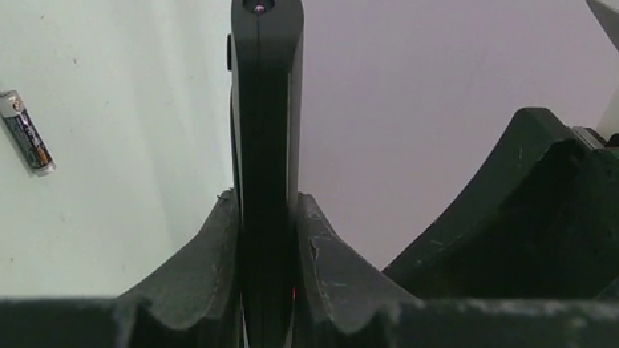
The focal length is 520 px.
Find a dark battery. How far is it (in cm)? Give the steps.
Location: (11, 105)
Endpoints: (4, 93), (46, 175)
Size in the image = sqrt((46 - 4)^2 + (175 - 93)^2) = 92 px
Physical size: about 4.2 cm
Depth = focal length * physical size / size in the image = 520 * 4.2 / 92 = 23.7 cm
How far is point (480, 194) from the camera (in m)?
0.18
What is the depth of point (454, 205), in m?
0.18
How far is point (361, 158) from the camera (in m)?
0.74
